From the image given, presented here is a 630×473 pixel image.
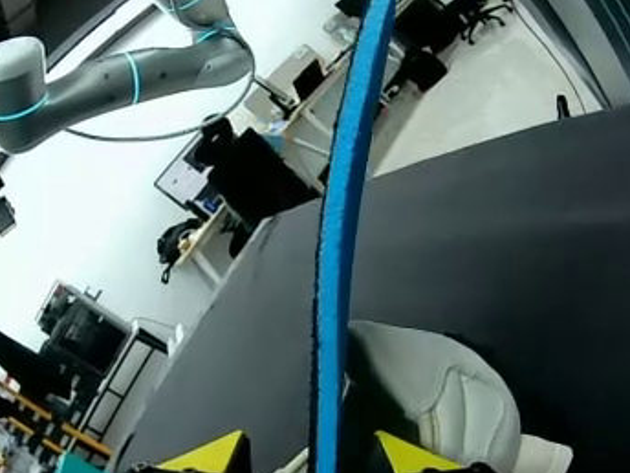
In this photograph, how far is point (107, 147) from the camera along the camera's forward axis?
9.030 feet

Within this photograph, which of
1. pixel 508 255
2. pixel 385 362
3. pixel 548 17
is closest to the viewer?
pixel 385 362

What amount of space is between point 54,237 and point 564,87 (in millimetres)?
3507

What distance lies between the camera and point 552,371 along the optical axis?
17.3 cm

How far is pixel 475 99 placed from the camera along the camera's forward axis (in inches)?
94.64

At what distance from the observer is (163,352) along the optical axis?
2.73 m

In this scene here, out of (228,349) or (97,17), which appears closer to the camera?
(228,349)

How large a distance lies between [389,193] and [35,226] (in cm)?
298.1

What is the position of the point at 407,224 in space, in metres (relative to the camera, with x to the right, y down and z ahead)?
(0.100, -0.014, 0.411)

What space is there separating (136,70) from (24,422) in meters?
2.54

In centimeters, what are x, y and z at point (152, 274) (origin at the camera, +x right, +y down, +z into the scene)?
(-126.5, 26.8, 282.9)

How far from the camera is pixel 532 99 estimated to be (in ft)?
5.98

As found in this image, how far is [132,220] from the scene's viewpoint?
9.191 feet

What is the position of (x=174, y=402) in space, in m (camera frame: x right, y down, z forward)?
(-0.262, 0.301, 0.635)

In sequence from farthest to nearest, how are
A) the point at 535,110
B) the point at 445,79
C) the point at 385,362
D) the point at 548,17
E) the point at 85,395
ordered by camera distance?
the point at 445,79, the point at 85,395, the point at 535,110, the point at 548,17, the point at 385,362

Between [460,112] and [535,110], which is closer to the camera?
[535,110]

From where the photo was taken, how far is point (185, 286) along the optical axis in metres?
2.92

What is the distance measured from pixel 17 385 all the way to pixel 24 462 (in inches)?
46.07

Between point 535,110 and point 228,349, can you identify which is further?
point 535,110

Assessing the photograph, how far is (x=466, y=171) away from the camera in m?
0.39

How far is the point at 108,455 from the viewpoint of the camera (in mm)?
1896

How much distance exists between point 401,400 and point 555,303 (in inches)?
5.75

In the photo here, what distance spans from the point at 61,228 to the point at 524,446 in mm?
3167
